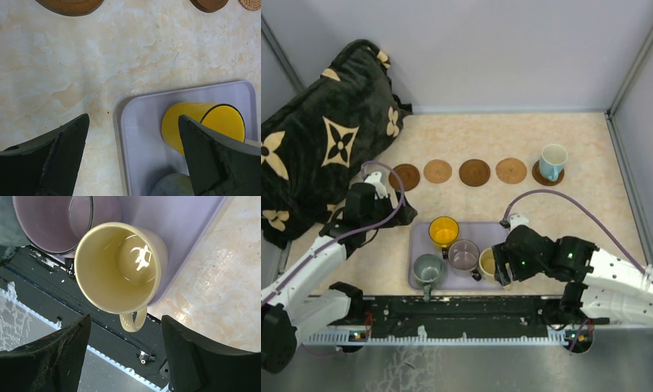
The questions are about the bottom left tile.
Left or right: where is the cream-yellow cup at <118, 265> relative to the jaws? Answer in JSON.
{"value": "left"}
What advance is still needed to bring the fingertips level with the cream-yellow cup at <118, 265>? In mm, please. Answer in JSON.
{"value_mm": 96}
